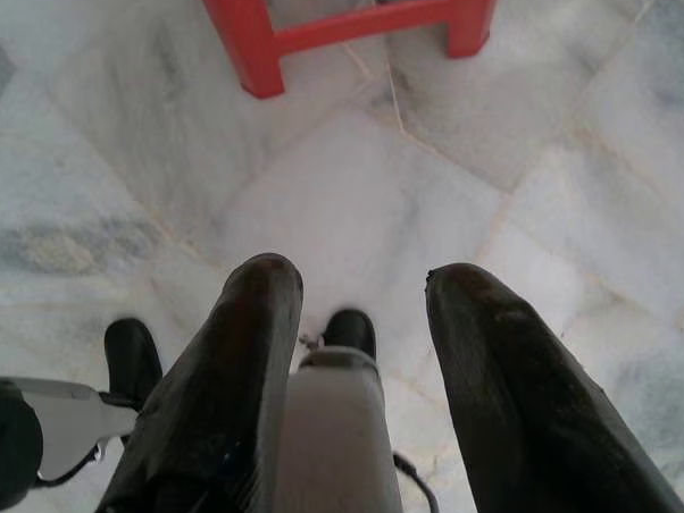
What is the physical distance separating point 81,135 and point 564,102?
27.31 inches

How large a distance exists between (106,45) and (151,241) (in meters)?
0.30

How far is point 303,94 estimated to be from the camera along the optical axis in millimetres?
639

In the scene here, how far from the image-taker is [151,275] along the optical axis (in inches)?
26.08

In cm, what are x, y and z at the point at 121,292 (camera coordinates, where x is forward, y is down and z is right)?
(66.7, 5.3, -32.5)

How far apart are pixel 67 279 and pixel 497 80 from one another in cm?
68.3

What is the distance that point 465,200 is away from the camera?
0.63 metres

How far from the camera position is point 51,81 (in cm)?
67.0

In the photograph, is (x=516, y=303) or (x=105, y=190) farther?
(x=105, y=190)

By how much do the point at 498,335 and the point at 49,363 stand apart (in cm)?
78.1

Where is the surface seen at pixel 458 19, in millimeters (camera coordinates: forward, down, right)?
(529, -279, 137)

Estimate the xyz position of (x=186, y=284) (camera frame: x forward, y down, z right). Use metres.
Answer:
(0.658, 0.040, -0.225)

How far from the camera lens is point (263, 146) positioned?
2.117 feet

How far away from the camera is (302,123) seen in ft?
2.10

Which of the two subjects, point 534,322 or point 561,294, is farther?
point 561,294

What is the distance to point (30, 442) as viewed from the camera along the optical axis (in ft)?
1.16

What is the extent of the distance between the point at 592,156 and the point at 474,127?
16.7 cm

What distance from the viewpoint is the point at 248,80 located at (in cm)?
59.0

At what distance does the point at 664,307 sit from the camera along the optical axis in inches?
24.48

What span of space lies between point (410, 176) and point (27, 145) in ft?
1.87

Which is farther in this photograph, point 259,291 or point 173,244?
point 173,244
